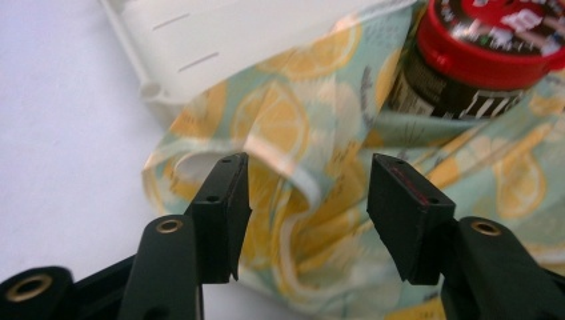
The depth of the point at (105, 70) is 23.3 centimetres.
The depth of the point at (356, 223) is 12.6 centimetres.
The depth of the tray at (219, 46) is 23.8 centimetres.
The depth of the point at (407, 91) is 15.8 centimetres.
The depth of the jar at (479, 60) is 12.4 centimetres.
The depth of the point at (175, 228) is 6.5 centimetres.
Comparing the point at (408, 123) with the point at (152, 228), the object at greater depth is the point at (408, 123).
